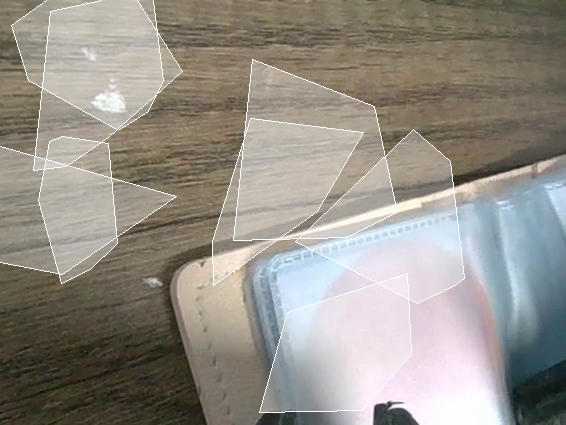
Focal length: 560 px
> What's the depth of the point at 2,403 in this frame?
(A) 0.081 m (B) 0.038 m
(A) 0.081 m
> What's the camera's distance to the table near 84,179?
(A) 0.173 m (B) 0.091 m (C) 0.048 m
(B) 0.091 m
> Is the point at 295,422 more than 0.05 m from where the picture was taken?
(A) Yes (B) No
(A) Yes
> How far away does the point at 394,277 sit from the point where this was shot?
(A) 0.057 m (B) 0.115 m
(B) 0.115 m
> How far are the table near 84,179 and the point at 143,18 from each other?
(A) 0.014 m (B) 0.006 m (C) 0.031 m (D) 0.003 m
(C) 0.031 m
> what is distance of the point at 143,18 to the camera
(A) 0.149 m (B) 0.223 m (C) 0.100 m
(C) 0.100 m
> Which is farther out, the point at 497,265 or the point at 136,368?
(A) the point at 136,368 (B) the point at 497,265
(B) the point at 497,265
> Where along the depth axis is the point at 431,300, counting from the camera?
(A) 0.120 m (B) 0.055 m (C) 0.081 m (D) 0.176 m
(A) 0.120 m
